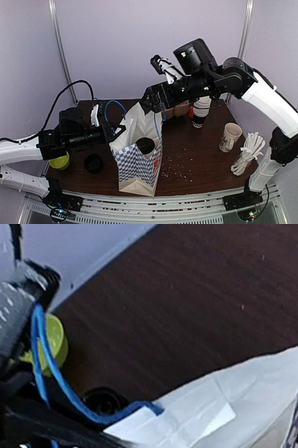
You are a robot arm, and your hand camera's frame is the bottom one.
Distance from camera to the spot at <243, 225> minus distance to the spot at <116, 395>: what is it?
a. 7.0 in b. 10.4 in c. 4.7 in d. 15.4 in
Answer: a
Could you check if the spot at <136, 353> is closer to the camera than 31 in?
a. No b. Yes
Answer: b
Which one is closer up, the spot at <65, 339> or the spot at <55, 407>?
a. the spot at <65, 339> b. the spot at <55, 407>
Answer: b
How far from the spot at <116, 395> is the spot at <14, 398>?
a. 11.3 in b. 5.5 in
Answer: a
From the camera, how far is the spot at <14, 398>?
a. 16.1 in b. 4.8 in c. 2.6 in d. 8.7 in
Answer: d
